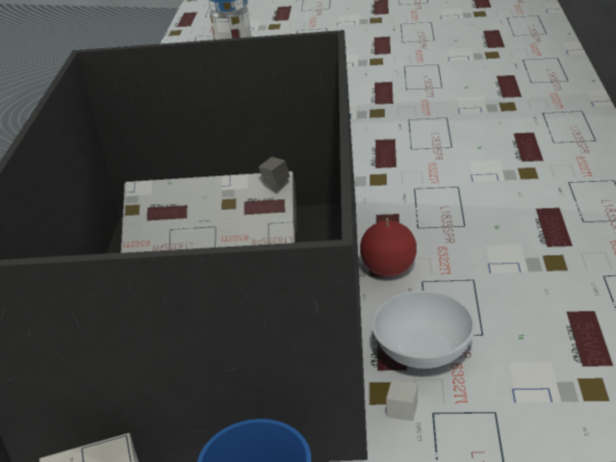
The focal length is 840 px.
Input: Between the spot at pixel column 323, row 351 and the bowl at column 423, row 328, how much farther out is the latter? Reply in plain English.
Output: The bowl at column 423, row 328 sits 0.189m further back.
Input: Between the block at column 402, row 400 and the cube at column 274, row 171, how much farther out is the latter? Reply in plain English.
Output: The cube at column 274, row 171 sits 0.176m further back.
Input: Between the spot at pixel column 295, row 343 and the box at column 208, row 213, how much farther out is the latter? Reply in plain English.
Output: The box at column 208, row 213 sits 0.290m further back.
Input: Between the spot at pixel column 342, row 340 and the spot at pixel column 150, row 116, how much farther out is the latter? Reply in plain English.
Output: The spot at pixel column 150, row 116 sits 0.337m further back.
Input: Quick check: how far is the spot at pixel column 295, row 343 from the block at column 402, row 400? Reply in plain English.
Output: The distance is about 0.143m.
